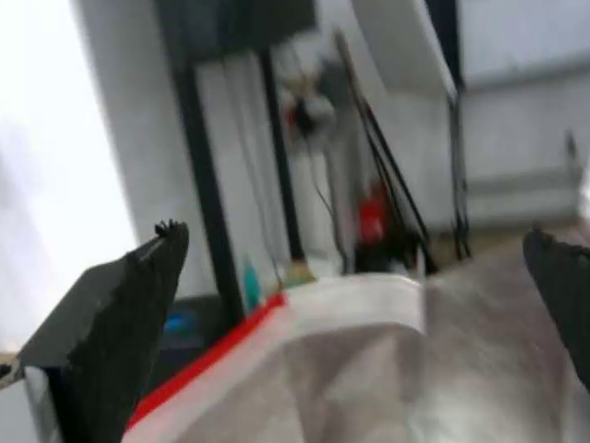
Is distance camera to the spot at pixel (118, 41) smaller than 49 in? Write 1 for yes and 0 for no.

1

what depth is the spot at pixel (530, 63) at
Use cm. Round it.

Depth: 236 cm.

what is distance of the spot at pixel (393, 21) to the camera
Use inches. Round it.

Roughly 60 in.

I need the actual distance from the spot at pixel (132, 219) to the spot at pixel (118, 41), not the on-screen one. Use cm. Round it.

Just about 25 cm.

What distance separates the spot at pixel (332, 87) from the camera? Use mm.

Depth: 2423 mm.

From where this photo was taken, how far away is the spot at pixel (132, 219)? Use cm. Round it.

Around 80 cm.

